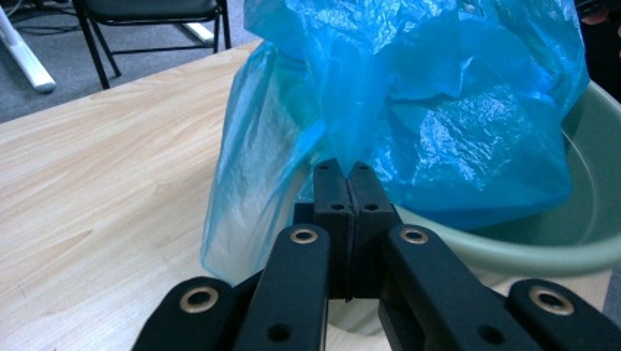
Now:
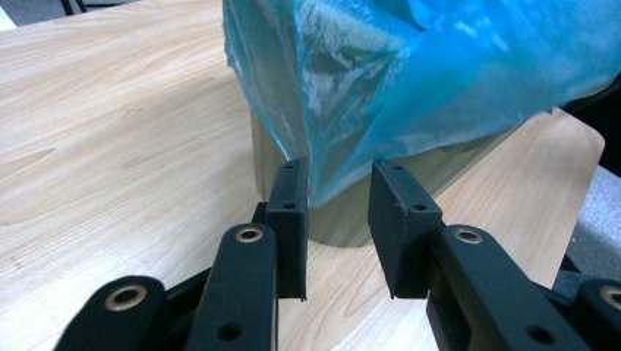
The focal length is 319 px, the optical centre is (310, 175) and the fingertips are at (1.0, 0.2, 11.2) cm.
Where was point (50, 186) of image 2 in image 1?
[90, 270]
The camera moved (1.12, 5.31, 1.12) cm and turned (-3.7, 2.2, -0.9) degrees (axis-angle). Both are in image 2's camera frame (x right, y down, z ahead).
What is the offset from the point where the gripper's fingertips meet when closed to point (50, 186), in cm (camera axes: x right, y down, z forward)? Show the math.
Same point in image 1: (90, 270)
Lens distortion: small
Corrected for the turn = (90, 270) rotated by (3.7, -2.2, 0.9) degrees = (74, 247)
Disparity in y = 247 - 186 = 61 px
Pixels from centre = 247 - 175 = 72 px
Depth = (focal length * move down - pixels from centre * move ahead) / disparity = (319 * 5.31 - 72 * 1.12) / 61 = (1693.89 - 80.64) / 61 = 1613.25 / 61 = 26.4 cm
Right of the camera ~ -21.8 cm
Down from the camera ~ 0.9 cm
Offset = (right, down, depth) - fingertips = (-21.8, 0.9, 26.4) - (1.0, 0.2, 11.2) = (-22.8, 0.7, 15.2) cm
Between the fingers? no
